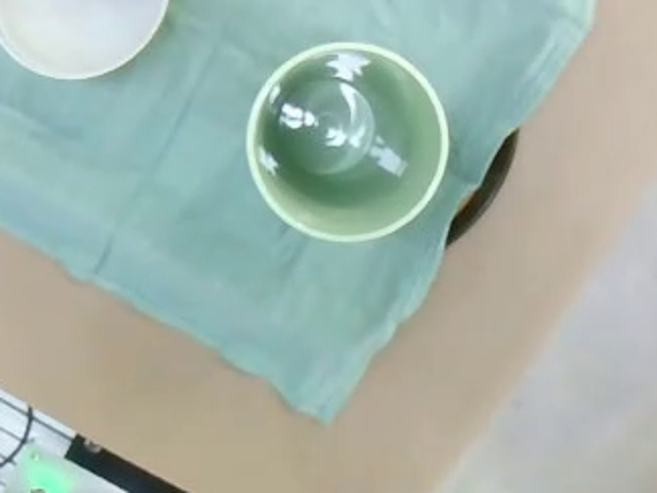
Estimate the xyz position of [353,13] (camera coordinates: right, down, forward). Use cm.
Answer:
(1.8, -15.0, 45.9)

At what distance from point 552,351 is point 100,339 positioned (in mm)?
1171

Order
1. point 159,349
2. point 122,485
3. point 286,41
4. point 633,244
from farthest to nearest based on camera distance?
point 633,244
point 122,485
point 159,349
point 286,41

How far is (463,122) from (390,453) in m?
0.245

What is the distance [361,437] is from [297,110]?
239 mm

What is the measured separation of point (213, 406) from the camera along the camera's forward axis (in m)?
0.518

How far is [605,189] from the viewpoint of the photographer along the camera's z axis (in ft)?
1.640

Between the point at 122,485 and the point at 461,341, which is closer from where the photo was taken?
the point at 461,341

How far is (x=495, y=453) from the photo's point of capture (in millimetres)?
1516

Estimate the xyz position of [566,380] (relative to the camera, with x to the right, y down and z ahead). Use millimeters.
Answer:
(511, 272, 1493)

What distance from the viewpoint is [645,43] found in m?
0.480

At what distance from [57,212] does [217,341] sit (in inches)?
5.59

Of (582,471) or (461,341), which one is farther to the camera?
(582,471)

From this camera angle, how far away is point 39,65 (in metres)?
0.411

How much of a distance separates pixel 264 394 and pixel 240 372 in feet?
0.080

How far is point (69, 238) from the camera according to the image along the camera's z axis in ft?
1.565

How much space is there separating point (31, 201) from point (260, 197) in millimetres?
153

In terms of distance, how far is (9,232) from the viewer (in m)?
0.484

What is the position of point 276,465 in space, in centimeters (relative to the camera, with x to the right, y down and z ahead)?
(-3.7, 16.3, 53.0)

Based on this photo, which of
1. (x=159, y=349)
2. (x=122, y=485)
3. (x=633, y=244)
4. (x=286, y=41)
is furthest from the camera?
(x=633, y=244)

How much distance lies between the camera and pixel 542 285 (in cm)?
51.2

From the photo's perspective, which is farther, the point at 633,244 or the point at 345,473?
the point at 633,244

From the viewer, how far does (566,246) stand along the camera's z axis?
0.506m
